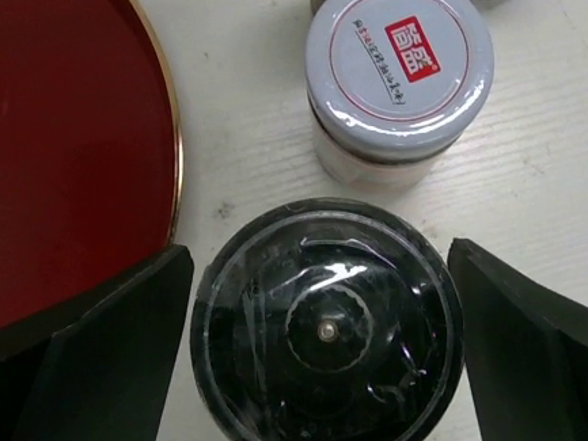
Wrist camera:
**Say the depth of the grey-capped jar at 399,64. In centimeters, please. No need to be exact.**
Roughly 16cm.

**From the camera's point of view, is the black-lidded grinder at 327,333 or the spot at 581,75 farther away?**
The spot at 581,75.

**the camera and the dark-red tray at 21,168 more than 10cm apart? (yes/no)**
Yes.

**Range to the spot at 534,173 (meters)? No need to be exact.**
Roughly 0.25m.

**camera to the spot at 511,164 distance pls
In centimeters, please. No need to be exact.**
Roughly 25cm.

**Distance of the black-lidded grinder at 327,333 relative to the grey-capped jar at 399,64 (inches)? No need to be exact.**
Roughly 4in.

